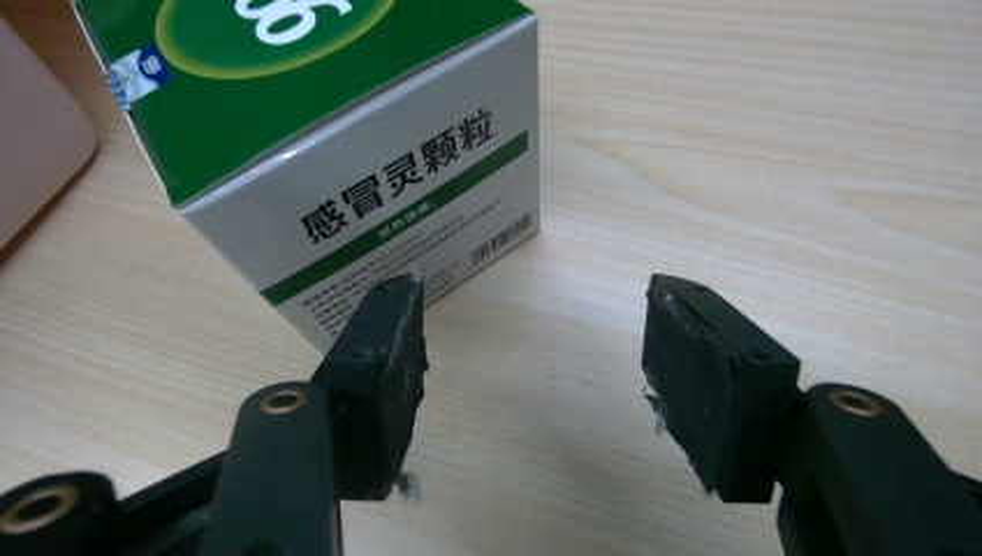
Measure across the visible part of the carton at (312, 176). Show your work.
Actual size ≈ 8.7 cm
Endpoints: (158, 176), (538, 176)
Apparent size = 538 - 158 = 380 px
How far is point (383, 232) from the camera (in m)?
0.115
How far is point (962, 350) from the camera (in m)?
0.135
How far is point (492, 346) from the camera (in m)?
0.146
